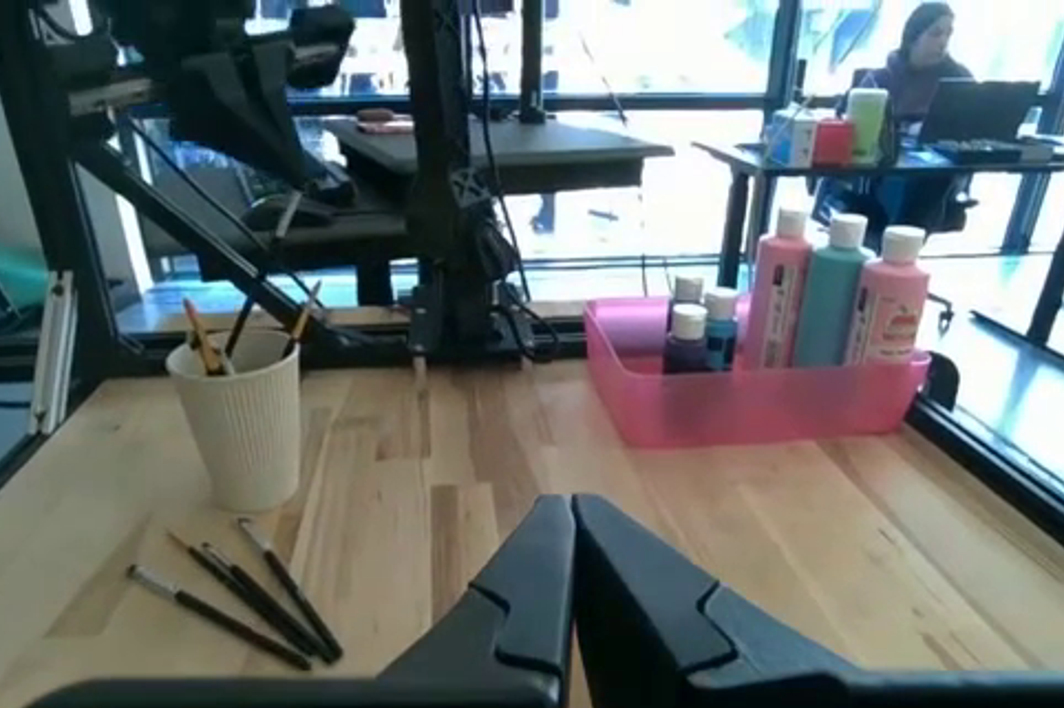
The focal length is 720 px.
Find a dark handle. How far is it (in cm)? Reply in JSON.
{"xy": [274, 649], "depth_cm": 37.9}
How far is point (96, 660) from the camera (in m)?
0.375
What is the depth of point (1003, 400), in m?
2.445
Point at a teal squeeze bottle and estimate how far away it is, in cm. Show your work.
Location: (835, 265)
Endpoints: (804, 285), (855, 298)
Size in the image = √((855 - 804)² + (298 - 285)²) = 53 px
Real size ≈ 4.2 cm
Depth = focal length × real size / size in the image = 720 × 4.2 / 53 = 57.1 cm
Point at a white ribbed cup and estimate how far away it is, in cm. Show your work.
Location: (241, 406)
Endpoints: (196, 434), (299, 411)
Size in the image = √((299 - 196)² + (434 - 411)²) = 106 px
Real size ≈ 6.6 cm
Depth = focal length × real size / size in the image = 720 × 6.6 / 106 = 44.8 cm
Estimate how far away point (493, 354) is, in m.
0.709
